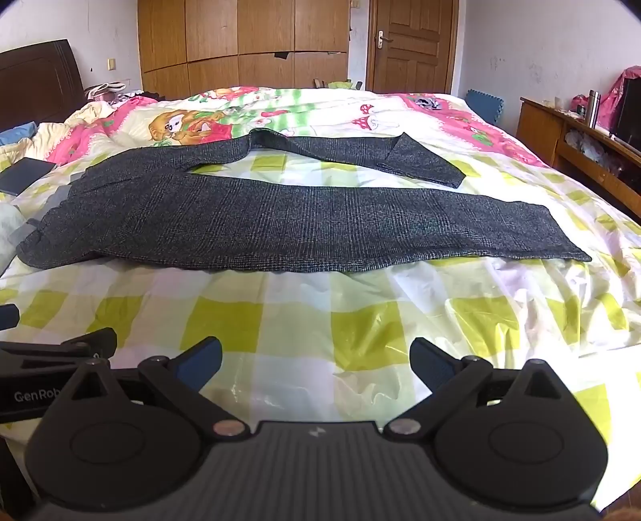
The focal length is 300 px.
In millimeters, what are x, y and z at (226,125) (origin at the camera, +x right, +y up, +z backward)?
(-221, 350, -641)

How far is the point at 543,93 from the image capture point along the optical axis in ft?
4.21

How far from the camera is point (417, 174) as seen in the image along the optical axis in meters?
0.40

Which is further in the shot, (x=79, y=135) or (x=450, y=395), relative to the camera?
(x=79, y=135)

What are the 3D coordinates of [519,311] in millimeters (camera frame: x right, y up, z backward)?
(168, -34, -206)

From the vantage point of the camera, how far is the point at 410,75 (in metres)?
2.28

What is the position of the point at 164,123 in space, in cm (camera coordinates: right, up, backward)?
(-45.0, 43.1, -72.3)

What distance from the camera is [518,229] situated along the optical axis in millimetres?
283

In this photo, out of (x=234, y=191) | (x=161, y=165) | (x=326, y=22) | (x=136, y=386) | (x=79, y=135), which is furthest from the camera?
(x=326, y=22)

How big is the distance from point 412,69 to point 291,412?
3004mm

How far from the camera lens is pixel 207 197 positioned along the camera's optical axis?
0.34 m

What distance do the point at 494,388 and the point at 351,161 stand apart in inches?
16.94

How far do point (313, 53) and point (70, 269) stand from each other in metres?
2.22

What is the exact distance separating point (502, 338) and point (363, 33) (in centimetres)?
286.6

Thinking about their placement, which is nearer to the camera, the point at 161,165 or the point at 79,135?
the point at 161,165

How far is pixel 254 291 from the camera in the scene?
0.732ft

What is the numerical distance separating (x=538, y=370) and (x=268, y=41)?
2376 mm

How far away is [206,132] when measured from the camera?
0.64 metres

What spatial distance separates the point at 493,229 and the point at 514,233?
27 millimetres

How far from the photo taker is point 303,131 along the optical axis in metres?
0.61

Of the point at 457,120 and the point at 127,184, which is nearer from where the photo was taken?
the point at 127,184

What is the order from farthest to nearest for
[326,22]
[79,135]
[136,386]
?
[326,22]
[79,135]
[136,386]

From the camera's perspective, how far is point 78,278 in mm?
232
